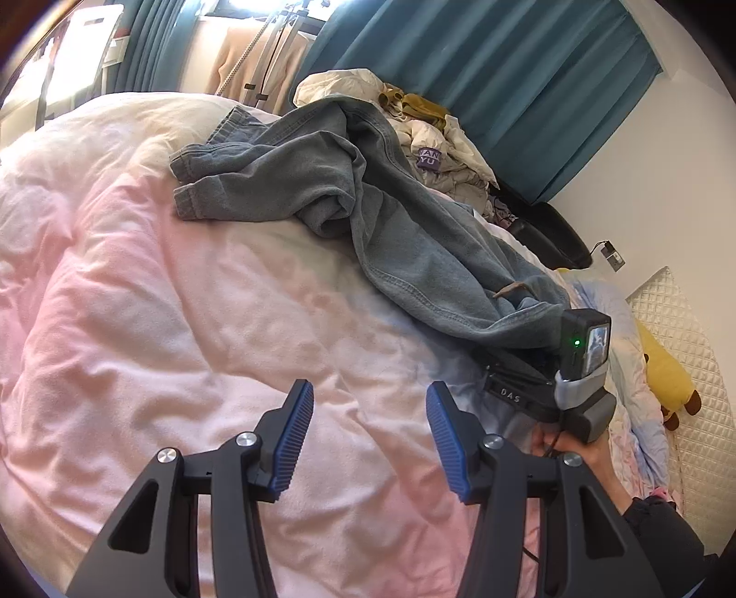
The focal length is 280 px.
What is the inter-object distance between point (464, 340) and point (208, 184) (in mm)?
321

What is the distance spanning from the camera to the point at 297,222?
0.283 meters

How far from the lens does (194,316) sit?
0.583ft

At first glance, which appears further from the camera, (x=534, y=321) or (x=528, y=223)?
(x=528, y=223)

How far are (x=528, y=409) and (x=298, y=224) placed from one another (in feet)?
0.970

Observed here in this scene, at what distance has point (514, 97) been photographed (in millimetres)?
1008

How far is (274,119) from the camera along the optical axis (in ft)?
1.188

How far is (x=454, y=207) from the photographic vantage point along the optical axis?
39.9 centimetres

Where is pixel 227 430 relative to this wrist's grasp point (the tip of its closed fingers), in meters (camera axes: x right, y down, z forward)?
(-0.083, 0.034, 0.013)

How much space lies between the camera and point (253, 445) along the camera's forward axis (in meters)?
0.069

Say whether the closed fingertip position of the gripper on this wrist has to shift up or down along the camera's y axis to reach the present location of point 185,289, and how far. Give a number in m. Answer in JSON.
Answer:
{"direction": "up", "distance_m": 0.054}

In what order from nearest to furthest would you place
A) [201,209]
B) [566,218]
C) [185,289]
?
[185,289] → [201,209] → [566,218]

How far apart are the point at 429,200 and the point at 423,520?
35.0cm

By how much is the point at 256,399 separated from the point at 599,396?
292mm

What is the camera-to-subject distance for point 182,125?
0.785ft

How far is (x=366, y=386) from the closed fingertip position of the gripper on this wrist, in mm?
91

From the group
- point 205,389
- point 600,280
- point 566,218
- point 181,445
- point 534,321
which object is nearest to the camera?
point 181,445

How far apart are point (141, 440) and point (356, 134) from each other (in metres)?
0.397

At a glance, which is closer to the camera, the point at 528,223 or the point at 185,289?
the point at 185,289

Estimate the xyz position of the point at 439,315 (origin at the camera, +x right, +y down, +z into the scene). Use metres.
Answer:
(0.072, 0.001, 0.279)

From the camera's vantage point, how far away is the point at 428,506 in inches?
6.97

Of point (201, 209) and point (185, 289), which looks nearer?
point (185, 289)

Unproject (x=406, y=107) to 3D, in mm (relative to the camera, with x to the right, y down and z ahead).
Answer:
(139, -748, 810)

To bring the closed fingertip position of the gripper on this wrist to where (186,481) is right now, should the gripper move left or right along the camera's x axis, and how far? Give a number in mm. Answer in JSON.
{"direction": "left", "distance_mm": 51}

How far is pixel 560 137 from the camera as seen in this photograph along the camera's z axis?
1.167 m

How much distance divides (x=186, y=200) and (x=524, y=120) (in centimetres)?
169.9

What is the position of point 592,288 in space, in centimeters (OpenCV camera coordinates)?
(86.2, -10.2, 82.7)
